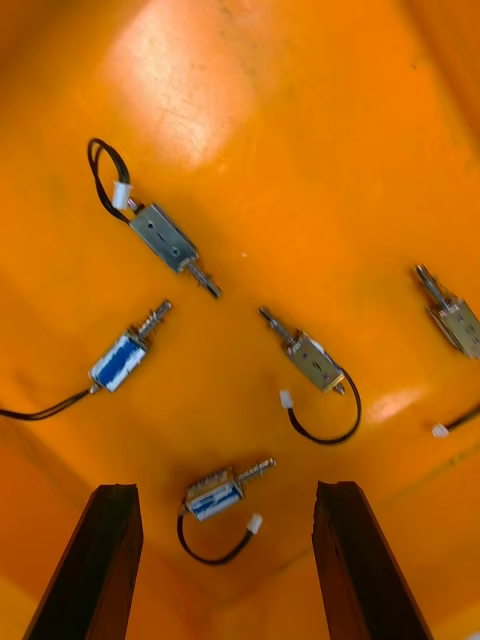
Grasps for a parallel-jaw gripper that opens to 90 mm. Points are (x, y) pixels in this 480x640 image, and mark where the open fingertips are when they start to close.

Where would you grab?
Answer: [[183, 467], [240, 508]]

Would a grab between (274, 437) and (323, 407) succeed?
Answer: Yes

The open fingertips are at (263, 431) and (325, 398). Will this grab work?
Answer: Yes

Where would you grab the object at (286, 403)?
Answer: [[272, 426], [315, 403]]

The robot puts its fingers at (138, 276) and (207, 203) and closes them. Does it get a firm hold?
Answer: Yes

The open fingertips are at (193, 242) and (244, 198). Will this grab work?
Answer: No

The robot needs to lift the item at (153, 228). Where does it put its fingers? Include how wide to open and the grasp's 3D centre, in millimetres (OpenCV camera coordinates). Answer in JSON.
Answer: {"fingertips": [[156, 279], [212, 227]], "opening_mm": 36, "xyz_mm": [-22, -26, 185]}

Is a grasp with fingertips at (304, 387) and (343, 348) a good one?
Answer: Yes

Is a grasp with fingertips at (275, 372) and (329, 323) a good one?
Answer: Yes

